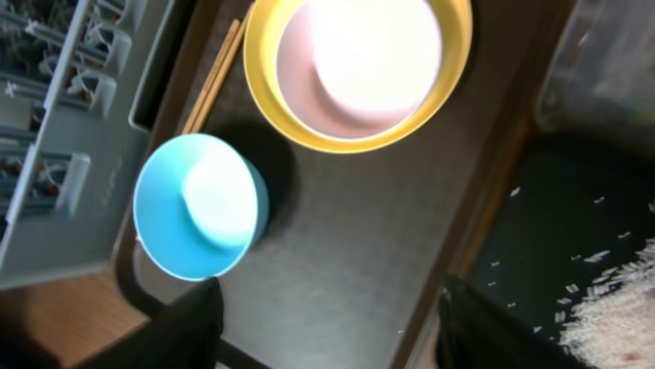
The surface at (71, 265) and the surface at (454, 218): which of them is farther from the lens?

the surface at (71, 265)

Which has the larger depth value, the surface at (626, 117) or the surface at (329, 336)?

the surface at (329, 336)

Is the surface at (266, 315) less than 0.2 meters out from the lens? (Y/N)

N

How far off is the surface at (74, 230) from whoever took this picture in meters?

0.30 meters

